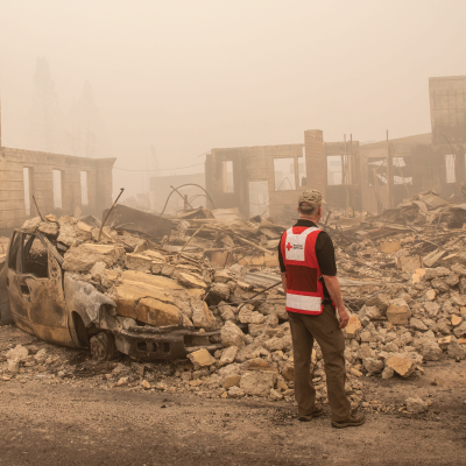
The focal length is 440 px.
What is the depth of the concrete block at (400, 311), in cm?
512.5
